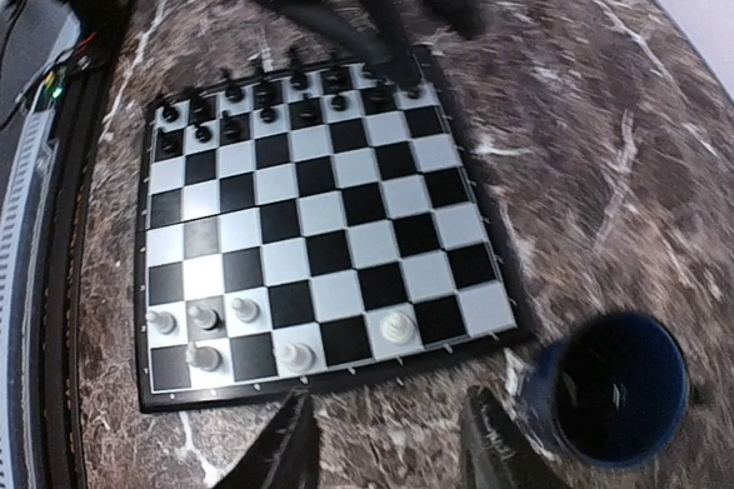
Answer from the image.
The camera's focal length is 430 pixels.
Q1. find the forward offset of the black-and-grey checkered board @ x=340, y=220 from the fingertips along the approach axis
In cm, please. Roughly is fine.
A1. 21 cm.

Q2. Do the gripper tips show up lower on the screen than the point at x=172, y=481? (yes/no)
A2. No.

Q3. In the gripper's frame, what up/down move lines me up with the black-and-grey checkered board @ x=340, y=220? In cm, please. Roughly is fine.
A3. 7 cm down.

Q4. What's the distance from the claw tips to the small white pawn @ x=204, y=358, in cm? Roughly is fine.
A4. 20 cm.

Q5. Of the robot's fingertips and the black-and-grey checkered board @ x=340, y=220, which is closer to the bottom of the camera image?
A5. The robot's fingertips.

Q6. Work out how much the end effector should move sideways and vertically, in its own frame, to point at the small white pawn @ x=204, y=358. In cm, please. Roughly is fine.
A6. 12 cm left, 12 cm down.

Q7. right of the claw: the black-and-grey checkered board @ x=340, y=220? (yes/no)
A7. No.

